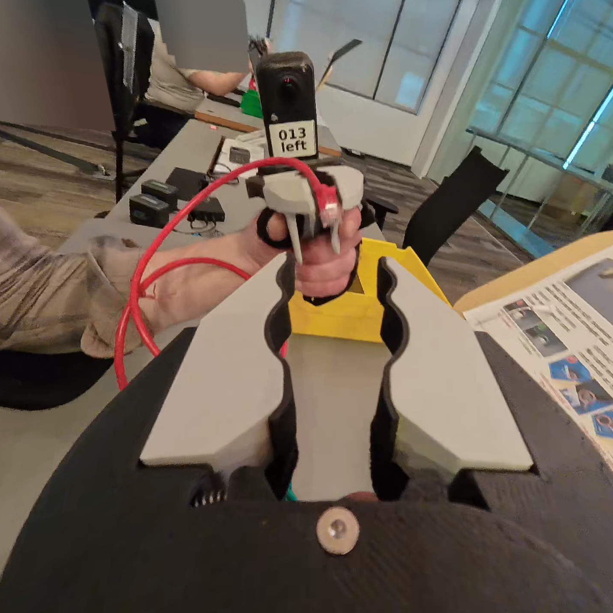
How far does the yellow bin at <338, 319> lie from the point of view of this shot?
55.2 centimeters
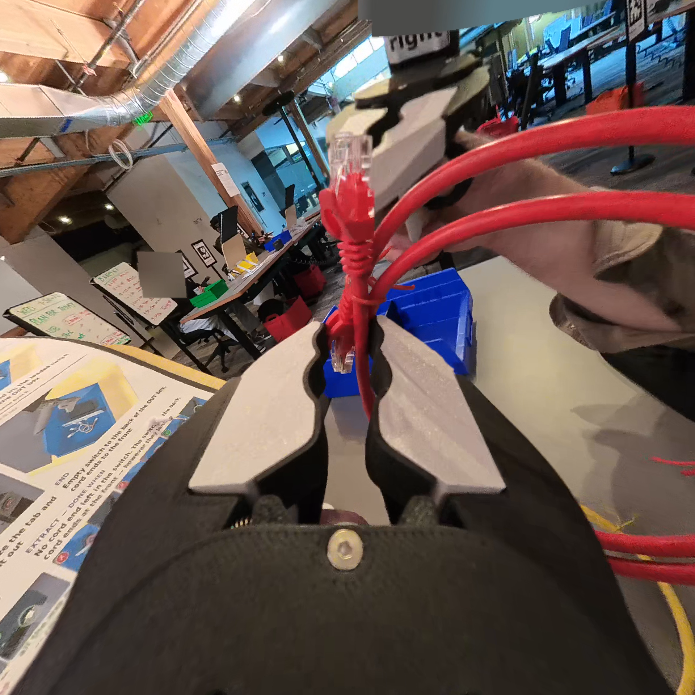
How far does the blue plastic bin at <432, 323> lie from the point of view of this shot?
61.1 centimeters
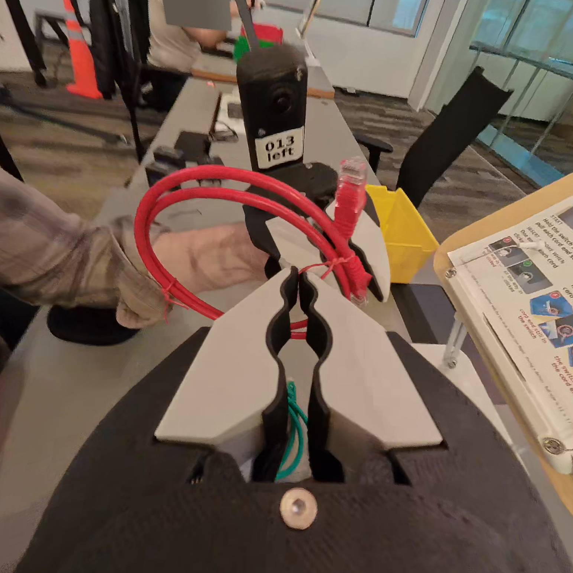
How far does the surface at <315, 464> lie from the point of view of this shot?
33.6 centimeters
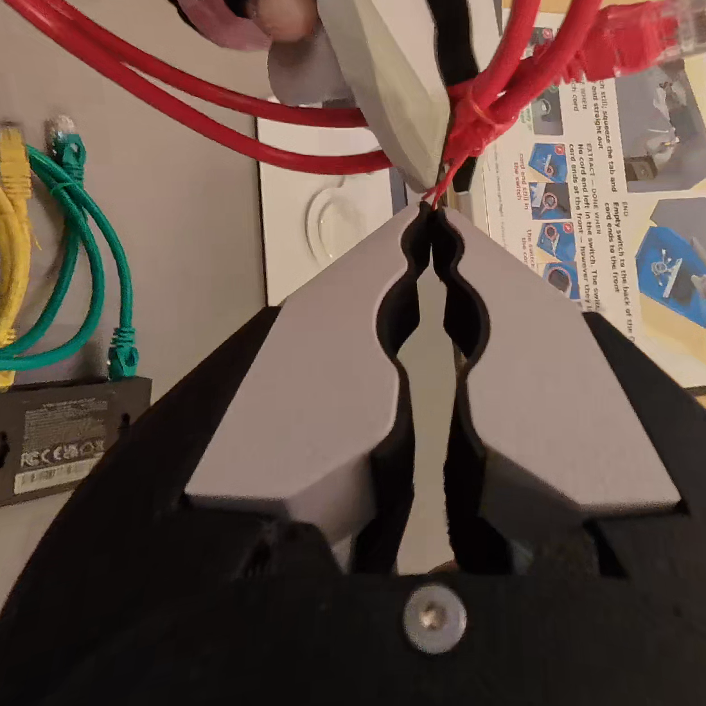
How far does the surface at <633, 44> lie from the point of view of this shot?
9.5 centimeters
